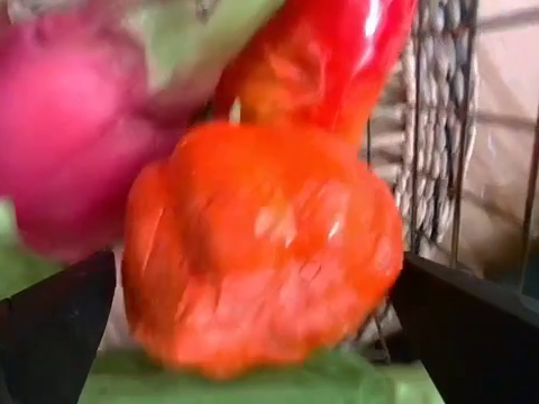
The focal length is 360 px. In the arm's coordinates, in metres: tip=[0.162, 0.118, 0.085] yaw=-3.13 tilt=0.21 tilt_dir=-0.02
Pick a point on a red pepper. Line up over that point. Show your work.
Red pepper: at (331, 56)
Spot straight below the gripper: (255, 263)
Error right in the image ≈ 0.018 m
Error up in the image ≈ 0.058 m
Image right, in the arm's axes = (cos(yaw), sin(yaw)) = (cos(-3.13), sin(-3.13)) = (-1.000, -0.012)
Image up, in the arm's axes = (-sin(yaw), cos(yaw)) = (0.012, -1.000)
Move = error right · image right + error up · image up = 0.018 · (-1.000, -0.012) + 0.058 · (0.012, -1.000) = (-0.017, -0.058) m
Goal = tip + move = (0.162, 0.118) + (-0.017, -0.058) = (0.145, 0.060) m
Length of the move = √((-0.017)² + (-0.058)²) = 0.060 m
Already lined up (within 0.02 m)? 0.060 ≥ 0.02, so no
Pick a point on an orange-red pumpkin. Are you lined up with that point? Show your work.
Orange-red pumpkin: at (259, 247)
Spot straight below the gripper: (255, 263)
Error right in the image ≈ 0.003 m
Error up in the image ≈ 0.020 m
Image right, in the arm's axes = (cos(yaw), sin(yaw)) = (cos(-3.13), sin(-3.13)) = (-1.000, -0.012)
Image up, in the arm's axes = (-sin(yaw), cos(yaw)) = (0.012, -1.000)
Move = error right · image right + error up · image up = 0.003 · (-1.000, -0.012) + 0.020 · (0.012, -1.000) = (-0.003, -0.020) m
Goal = tip + move = (0.162, 0.118) + (-0.003, -0.020) = (0.159, 0.098) m
Length of the move = √((-0.003)² + (-0.020)²) = 0.02022 m
Lined up (within 0.02 m)? 0.02022 ≥ 0.02, so no
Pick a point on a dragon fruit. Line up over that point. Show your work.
Dragon fruit: at (46, 124)
Spot straight below the gripper: (255, 263)
Error right in the image ≈ -0.065 m
Error up in the image ≈ 0.040 m
Image right, in the arm's axes = (cos(yaw), sin(yaw)) = (cos(-3.13), sin(-3.13)) = (-1.000, -0.012)
Image up, in the arm's axes = (-sin(yaw), cos(yaw)) = (0.012, -1.000)
Move = error right · image right + error up · image up = -0.065 · (-1.000, -0.012) + 0.040 · (0.012, -1.000) = (0.065, -0.039) m
Goal = tip + move = (0.162, 0.118) + (0.065, -0.039) = (0.227, 0.079) m
Length of the move = √(0.065² + (-0.039)²) = 0.076 m
Already lined up (within 0.02 m)? 0.076 ≥ 0.02, so no
